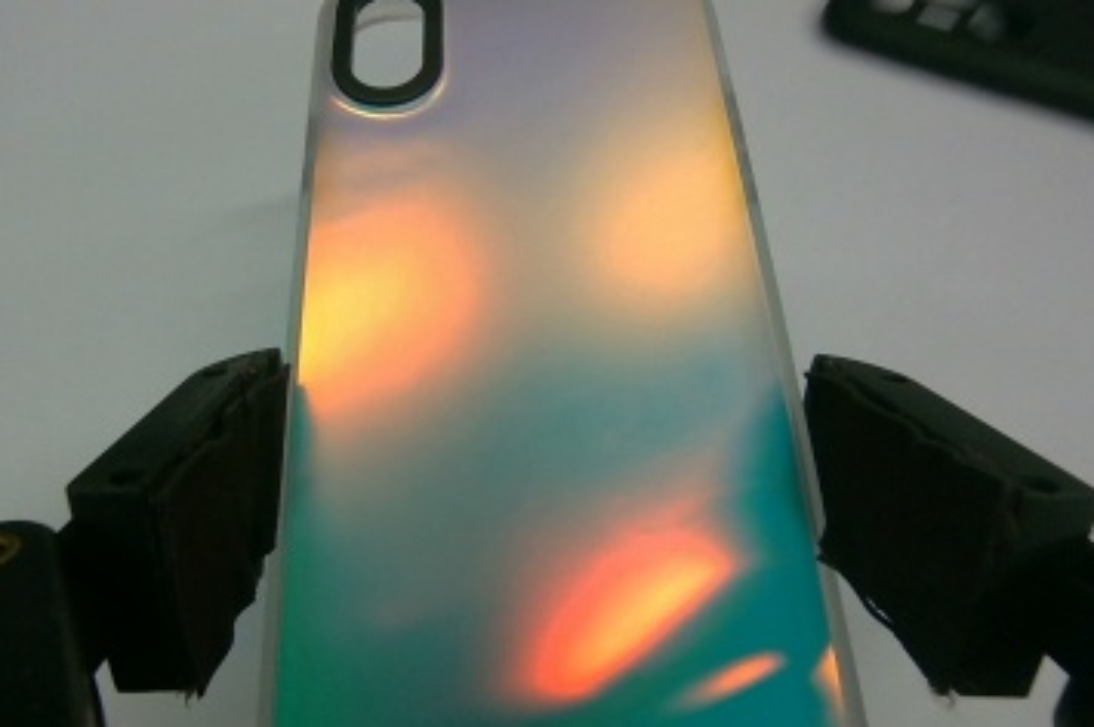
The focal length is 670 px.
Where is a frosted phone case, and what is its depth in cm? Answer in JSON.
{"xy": [550, 583], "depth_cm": 7.7}
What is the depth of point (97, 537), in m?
0.07
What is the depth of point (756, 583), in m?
0.08
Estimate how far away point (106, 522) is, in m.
0.06
